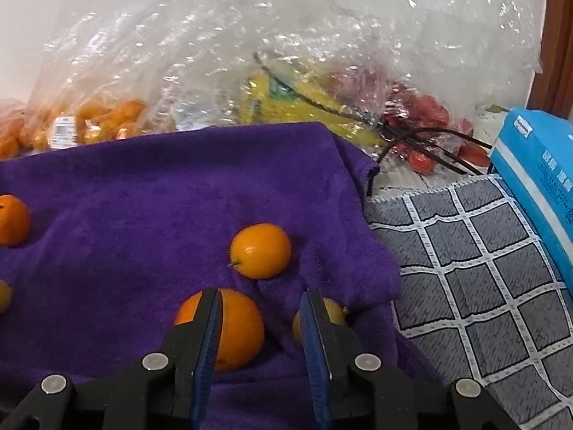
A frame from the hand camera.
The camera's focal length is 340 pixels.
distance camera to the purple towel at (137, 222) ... 24.2 centimeters
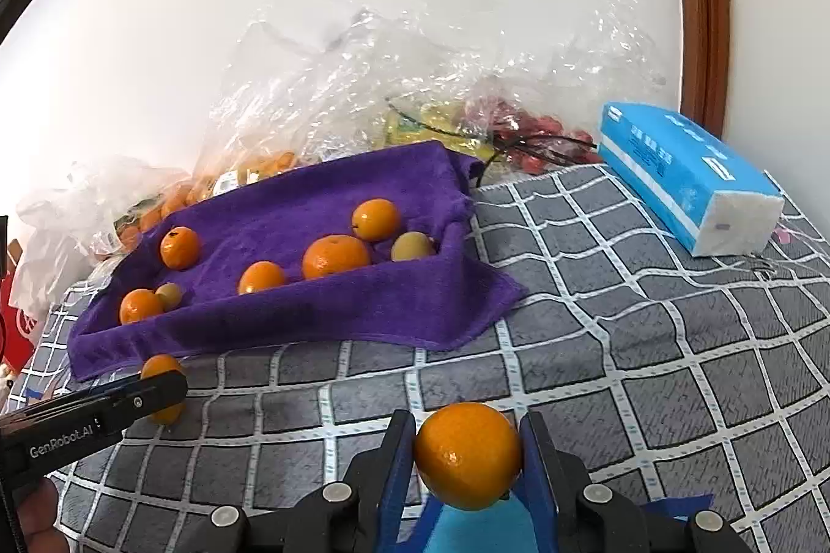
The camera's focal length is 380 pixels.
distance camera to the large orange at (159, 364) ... 16.2 centimeters
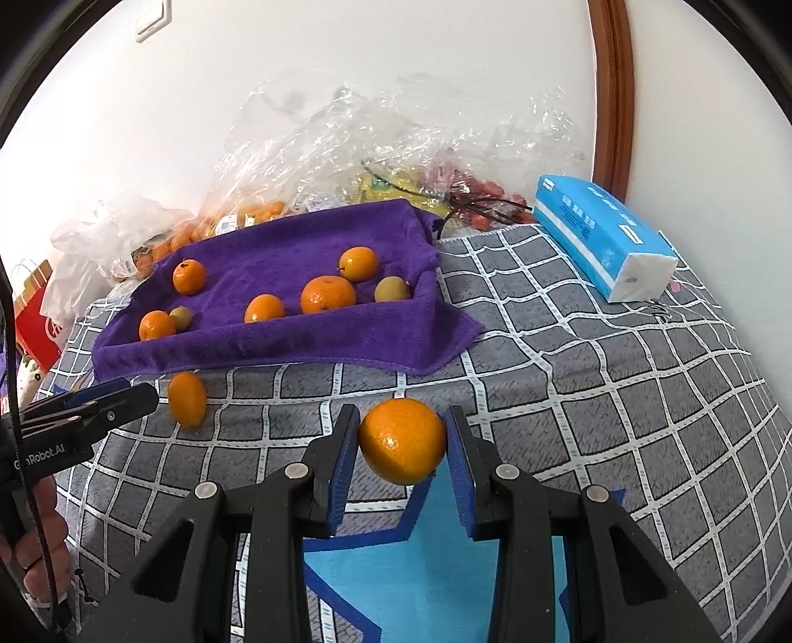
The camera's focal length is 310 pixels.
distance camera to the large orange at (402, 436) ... 10.3 centimeters
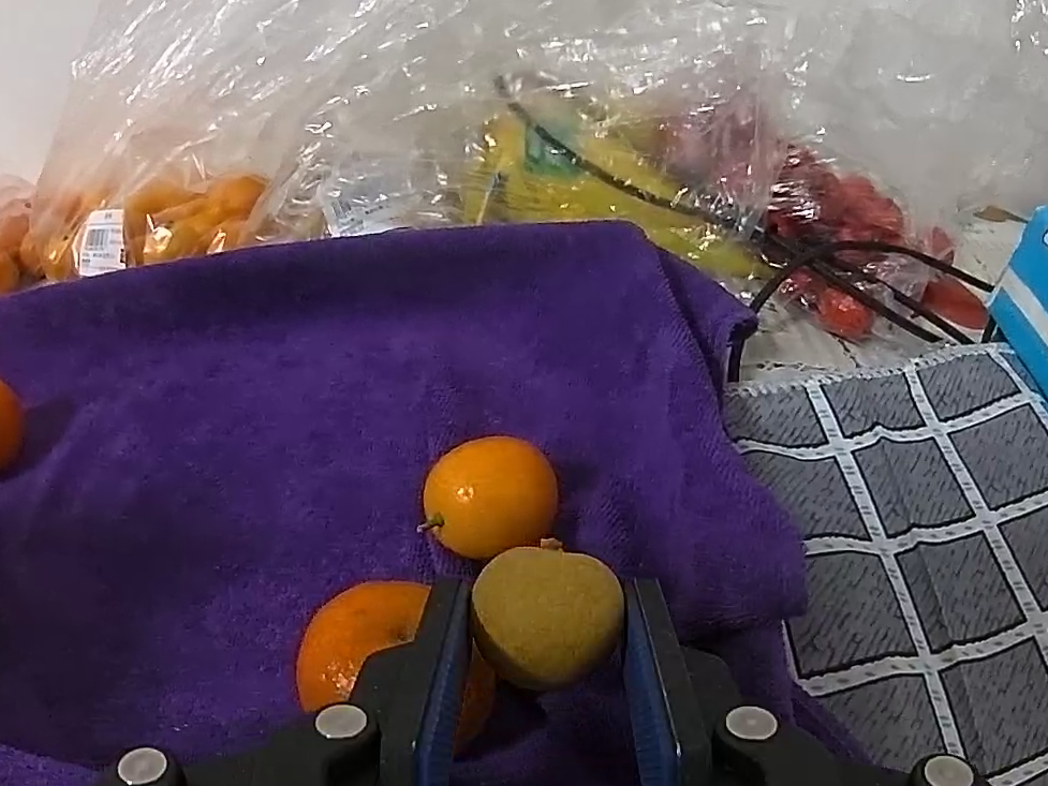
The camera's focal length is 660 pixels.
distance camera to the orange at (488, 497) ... 15.9 centimeters
